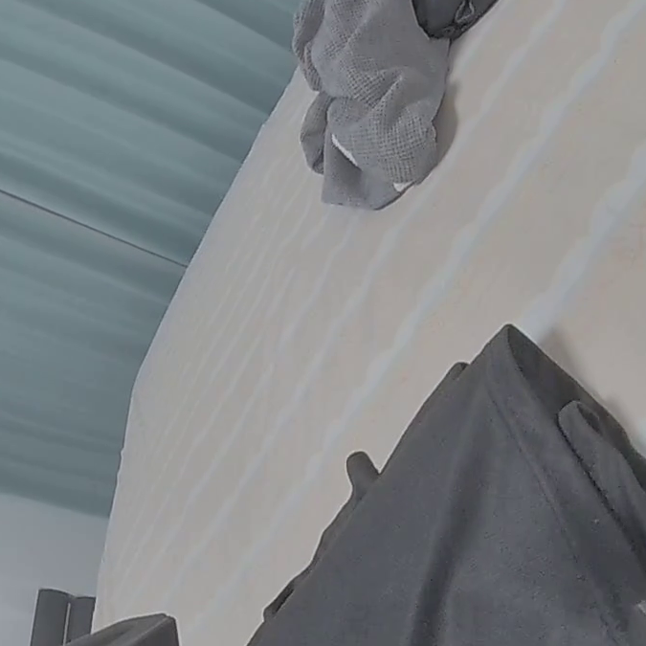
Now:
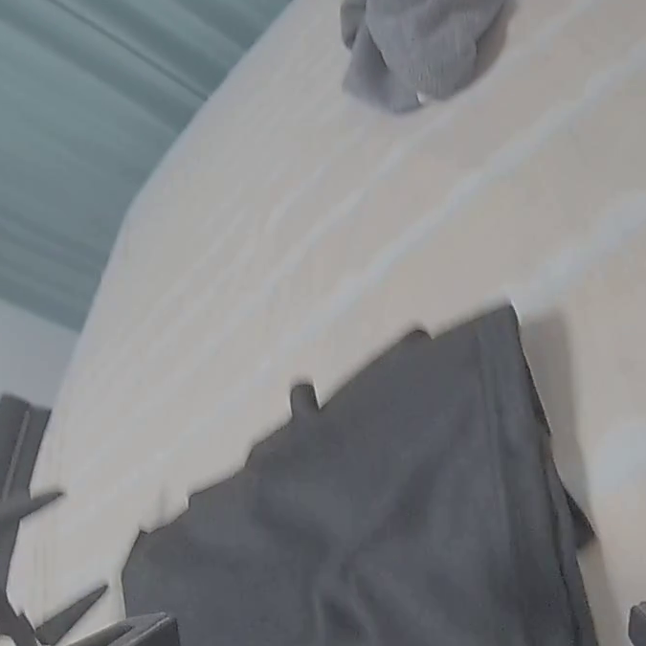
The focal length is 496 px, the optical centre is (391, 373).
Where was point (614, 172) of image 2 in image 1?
[591, 176]
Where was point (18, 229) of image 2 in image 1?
[30, 423]
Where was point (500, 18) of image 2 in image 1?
[446, 101]
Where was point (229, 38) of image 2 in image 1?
[194, 208]
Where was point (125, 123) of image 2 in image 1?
[117, 302]
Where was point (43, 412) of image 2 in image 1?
[85, 600]
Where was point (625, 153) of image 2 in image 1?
[595, 159]
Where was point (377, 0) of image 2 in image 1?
[337, 112]
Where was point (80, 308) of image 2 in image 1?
[105, 488]
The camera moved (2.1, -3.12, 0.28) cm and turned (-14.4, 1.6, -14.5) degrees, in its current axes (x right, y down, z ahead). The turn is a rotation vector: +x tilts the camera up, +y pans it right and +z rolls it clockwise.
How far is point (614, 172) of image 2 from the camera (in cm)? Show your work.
In image 1: (591, 176)
Lens distortion: too large to triangulate
Depth ≈ 17.7 cm
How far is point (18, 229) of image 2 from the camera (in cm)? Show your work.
In image 1: (30, 423)
Lens distortion: too large to triangulate
Depth ≈ 179.6 cm
